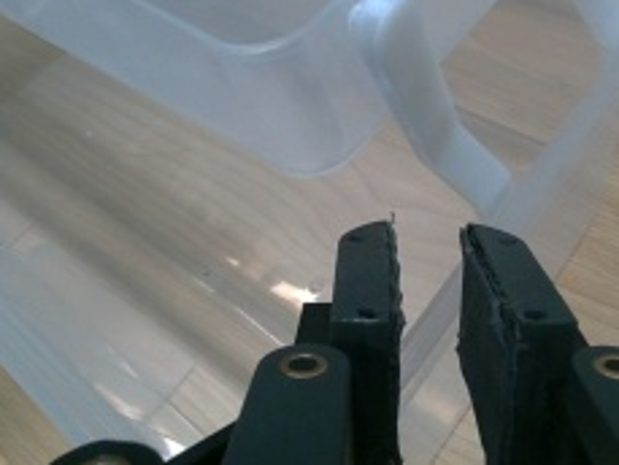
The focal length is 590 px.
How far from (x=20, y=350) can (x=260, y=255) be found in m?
0.123

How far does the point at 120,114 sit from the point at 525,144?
21.0 cm

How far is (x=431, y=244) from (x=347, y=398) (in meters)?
0.174

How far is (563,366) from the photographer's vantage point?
7.1cm

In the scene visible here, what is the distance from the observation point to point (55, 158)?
0.319 m

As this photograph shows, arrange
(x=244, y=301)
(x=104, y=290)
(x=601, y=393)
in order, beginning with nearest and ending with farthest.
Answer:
(x=601, y=393)
(x=244, y=301)
(x=104, y=290)

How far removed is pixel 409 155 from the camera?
26.0cm

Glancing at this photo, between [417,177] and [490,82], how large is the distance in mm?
64

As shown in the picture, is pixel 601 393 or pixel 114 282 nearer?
pixel 601 393

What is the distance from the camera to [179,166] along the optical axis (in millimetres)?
293

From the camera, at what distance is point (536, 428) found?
74mm

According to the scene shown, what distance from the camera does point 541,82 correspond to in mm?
263

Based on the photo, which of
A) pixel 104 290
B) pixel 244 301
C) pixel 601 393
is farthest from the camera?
pixel 104 290

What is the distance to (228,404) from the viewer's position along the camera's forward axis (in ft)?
0.719

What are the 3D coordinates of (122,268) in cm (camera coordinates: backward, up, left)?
(-26.7, -1.6, 8.0)

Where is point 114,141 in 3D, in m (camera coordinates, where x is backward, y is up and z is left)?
(-0.315, 0.046, 0.098)

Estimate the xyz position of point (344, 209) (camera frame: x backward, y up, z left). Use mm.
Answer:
(-253, 10, -16)

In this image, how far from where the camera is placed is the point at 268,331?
0.758ft

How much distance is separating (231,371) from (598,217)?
154mm

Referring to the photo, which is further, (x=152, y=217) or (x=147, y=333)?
(x=152, y=217)

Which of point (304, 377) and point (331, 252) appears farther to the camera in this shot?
point (331, 252)

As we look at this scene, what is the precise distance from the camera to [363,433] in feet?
0.258
